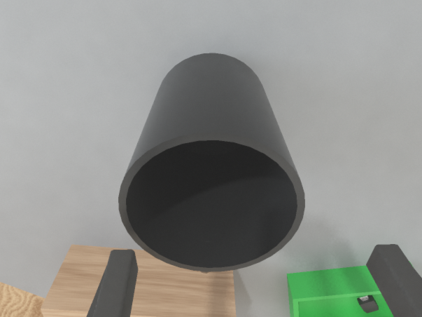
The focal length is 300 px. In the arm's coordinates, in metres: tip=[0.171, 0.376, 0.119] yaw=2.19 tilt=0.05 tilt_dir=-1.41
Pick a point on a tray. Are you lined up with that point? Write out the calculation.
Tray: pixel (336, 309)
Where the gripper would land: (236, 133)
Gap right in the picture ~ 0.120 m
Gap up in the picture ~ -0.212 m
Picture right, in the arm's axes = (cos(yaw), sin(yaw)) = (cos(2.19), sin(2.19)) = (-0.580, 0.814)
Picture up, in the arm's axes = (-sin(yaw), cos(yaw)) = (-0.814, -0.580)
Move = gap right * picture right + gap up * picture up = 0.120 * (-0.580, 0.814) + (-0.212) * (-0.814, -0.580) = (0.103, 0.221) m
Target = tip + move = (0.171, 0.376) + (0.103, 0.221) = (0.274, 0.597) m
Distance to move = sqrt(0.103**2 + 0.221**2) = 0.244 m
Lined up (within 0.02 m)? 0.244 >= 0.02, so no
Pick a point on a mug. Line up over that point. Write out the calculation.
Mug: pixel (211, 179)
Where the gripper would land: (236, 133)
Gap right in the picture ~ -0.017 m
Gap up in the picture ~ -0.017 m
Picture right, in the arm's axes = (cos(yaw), sin(yaw)) = (cos(2.19), sin(2.19)) = (-0.580, 0.814)
Picture up, in the arm's axes = (-sin(yaw), cos(yaw)) = (-0.814, -0.580)
Move = gap right * picture right + gap up * picture up = -0.017 * (-0.580, 0.814) + (-0.017) * (-0.814, -0.580) = (0.024, -0.004) m
Target = tip + move = (0.171, 0.376) + (0.024, -0.004) = (0.195, 0.372) m
Distance to move = sqrt(0.024**2 + (-0.004)**2) = 0.024 m
Already lined up (within 0.02 m)? 0.024 >= 0.02, so no
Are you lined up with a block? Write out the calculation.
Block: pixel (154, 296)
Where the gripper would land: (236, 133)
Gap right in the picture ~ -0.063 m
Gap up in the picture ~ -0.127 m
Picture right, in the arm's axes = (cos(yaw), sin(yaw)) = (cos(2.19), sin(2.19)) = (-0.580, 0.814)
Picture up, in the arm's axes = (-sin(yaw), cos(yaw)) = (-0.814, -0.580)
Move = gap right * picture right + gap up * picture up = -0.063 * (-0.580, 0.814) + (-0.127) * (-0.814, -0.580) = (0.140, 0.022) m
Target = tip + move = (0.171, 0.376) + (0.140, 0.022) = (0.311, 0.398) m
Distance to move = sqrt(0.140**2 + 0.022**2) = 0.142 m
Lined up (within 0.02 m)? 0.142 >= 0.02, so no
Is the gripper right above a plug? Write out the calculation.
Plug: pixel (367, 304)
Where the gripper would land: (236, 133)
Gap right in the picture ~ 0.143 m
Gap up in the picture ~ -0.189 m
Picture right, in the arm's axes = (cos(yaw), sin(yaw)) = (cos(2.19), sin(2.19)) = (-0.580, 0.814)
Picture up, in the arm's axes = (-sin(yaw), cos(yaw)) = (-0.814, -0.580)
Move = gap right * picture right + gap up * picture up = 0.143 * (-0.580, 0.814) + (-0.189) * (-0.814, -0.580) = (0.071, 0.226) m
Target = tip + move = (0.171, 0.376) + (0.071, 0.226) = (0.242, 0.602) m
Distance to move = sqrt(0.071**2 + 0.226**2) = 0.237 m
Lined up (within 0.02 m)? 0.237 >= 0.02, so no
